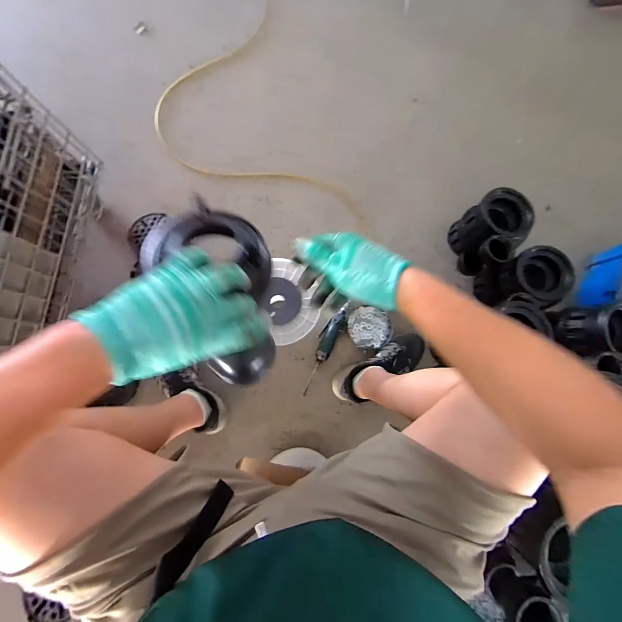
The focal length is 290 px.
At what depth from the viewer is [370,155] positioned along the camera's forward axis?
1.150 m

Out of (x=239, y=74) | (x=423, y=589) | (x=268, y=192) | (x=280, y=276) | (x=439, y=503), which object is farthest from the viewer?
(x=239, y=74)

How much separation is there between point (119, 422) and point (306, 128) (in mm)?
1167

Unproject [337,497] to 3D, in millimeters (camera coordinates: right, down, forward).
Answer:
(39, 273, 420)

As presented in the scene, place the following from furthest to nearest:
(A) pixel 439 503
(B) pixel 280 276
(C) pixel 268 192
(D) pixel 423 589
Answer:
(C) pixel 268 192 → (B) pixel 280 276 → (A) pixel 439 503 → (D) pixel 423 589

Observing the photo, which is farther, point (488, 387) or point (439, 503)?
point (439, 503)

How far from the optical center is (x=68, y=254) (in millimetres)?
655

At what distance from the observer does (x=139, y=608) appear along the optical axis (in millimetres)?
317

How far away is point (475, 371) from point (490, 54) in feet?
3.611

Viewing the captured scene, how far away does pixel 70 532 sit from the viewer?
0.313 meters

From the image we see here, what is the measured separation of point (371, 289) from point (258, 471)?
1.512ft

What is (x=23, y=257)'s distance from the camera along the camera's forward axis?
0.537m

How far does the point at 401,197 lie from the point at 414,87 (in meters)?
0.355

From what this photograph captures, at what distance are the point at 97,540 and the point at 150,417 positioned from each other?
185 millimetres

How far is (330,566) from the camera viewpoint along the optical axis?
0.285 meters

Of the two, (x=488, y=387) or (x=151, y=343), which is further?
(x=488, y=387)

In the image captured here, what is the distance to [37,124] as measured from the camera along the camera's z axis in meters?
0.558

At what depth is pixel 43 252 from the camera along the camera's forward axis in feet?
1.888

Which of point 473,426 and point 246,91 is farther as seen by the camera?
point 246,91

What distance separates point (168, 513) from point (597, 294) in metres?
1.234

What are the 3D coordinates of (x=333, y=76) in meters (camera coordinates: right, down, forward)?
(0.083, -0.864, 1.061)

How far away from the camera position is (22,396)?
8.15 inches

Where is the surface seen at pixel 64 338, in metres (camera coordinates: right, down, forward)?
(-0.201, 0.023, 0.235)
